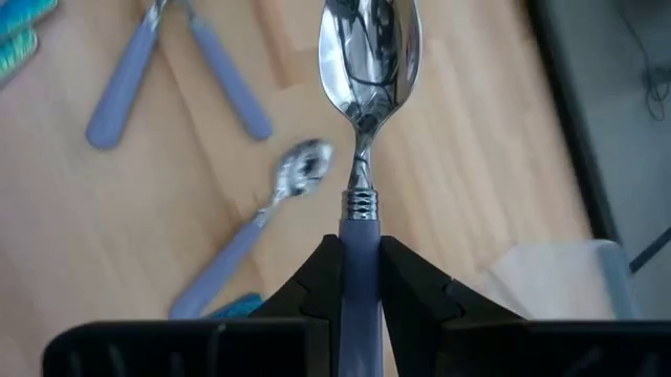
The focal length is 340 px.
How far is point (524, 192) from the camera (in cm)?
37.5
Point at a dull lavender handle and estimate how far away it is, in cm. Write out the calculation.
Position in the image: (190, 305)
Endpoints: (207, 266), (227, 281)
Size in pixels = √((227 - 207)² + (281 - 266)²) = 25 px
True size ≈ 1.8 cm
Depth = focal length × true size / size in pixels = 340 × 1.8 / 25 = 24.5 cm
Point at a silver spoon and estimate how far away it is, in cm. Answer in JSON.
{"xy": [304, 165], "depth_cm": 26.9}
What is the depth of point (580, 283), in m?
0.406
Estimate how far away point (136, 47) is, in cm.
22.5
